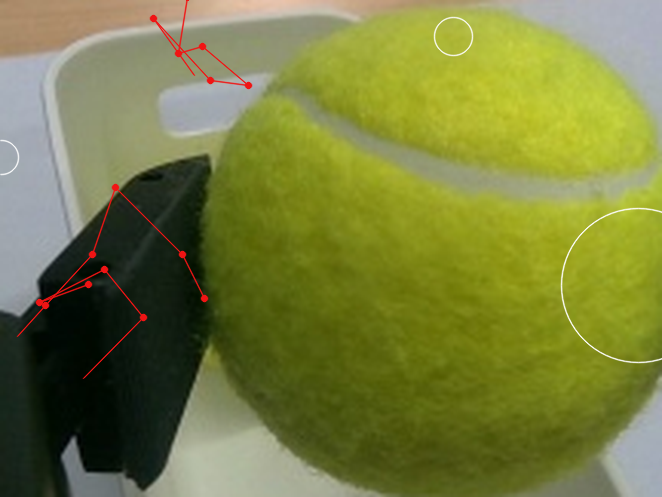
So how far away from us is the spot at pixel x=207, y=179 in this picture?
10.7 cm
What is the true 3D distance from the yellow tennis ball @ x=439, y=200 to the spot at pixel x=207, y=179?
4.5 cm
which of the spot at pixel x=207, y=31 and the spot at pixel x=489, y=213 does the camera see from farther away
The spot at pixel x=207, y=31
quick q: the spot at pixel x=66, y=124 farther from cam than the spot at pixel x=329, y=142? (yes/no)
Yes
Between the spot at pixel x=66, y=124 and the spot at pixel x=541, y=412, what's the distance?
15.5 cm
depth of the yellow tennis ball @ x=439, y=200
7.5 cm
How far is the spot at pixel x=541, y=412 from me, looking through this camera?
7.8 cm
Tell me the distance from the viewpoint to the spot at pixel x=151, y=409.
8.4 cm
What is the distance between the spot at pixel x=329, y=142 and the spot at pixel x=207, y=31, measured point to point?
14.8 cm
